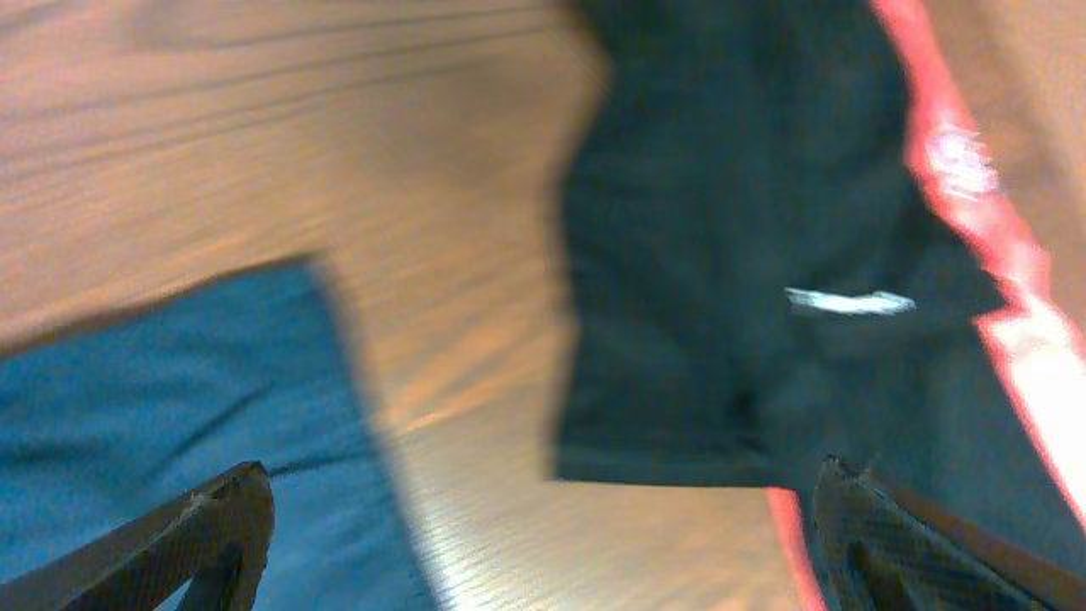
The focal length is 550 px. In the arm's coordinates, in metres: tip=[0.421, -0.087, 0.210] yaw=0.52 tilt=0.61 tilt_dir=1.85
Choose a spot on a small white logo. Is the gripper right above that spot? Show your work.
Small white logo: at (854, 304)
Going straight down, the gripper lands at: (476, 428)
Offset right in the picture ≈ 0.224 m
Offset up in the picture ≈ 0.072 m
Picture right, in the arm's axes = (cos(yaw), sin(yaw)) = (cos(0.52), sin(0.52)) = (0.868, 0.497)
Picture up, in the arm's axes = (-sin(yaw), cos(yaw)) = (-0.497, 0.868)
Move = offset right × picture right + offset up × picture up = 0.224 × (0.868, 0.497) + 0.072 × (-0.497, 0.868) = (0.159, 0.174) m
Goal = tip + move = (0.421, -0.087) + (0.159, 0.174) = (0.580, 0.087) m
Length of the move = √(0.159² + 0.174²) = 0.236 m
Lined up (within 0.02 m)? 0.236 ≥ 0.02, so no
